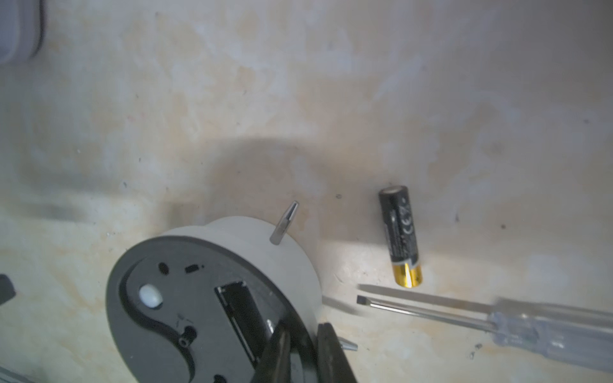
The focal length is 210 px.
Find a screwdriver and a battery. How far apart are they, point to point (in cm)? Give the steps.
Screwdriver: pixel (514, 321), depth ≈ 11.3 cm
Battery: pixel (394, 201), depth ≈ 10.4 cm
Gap across the image ≈ 8.9 cm
Depth gap = 11.3 − 10.4 = 0.9 cm
Straight-line distance = √(gap across the image² + depth gap²) = √(8.9² + 0.9²) = 8.9 cm
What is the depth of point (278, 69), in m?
0.112
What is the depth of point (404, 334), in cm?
13.3
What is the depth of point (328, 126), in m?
0.113
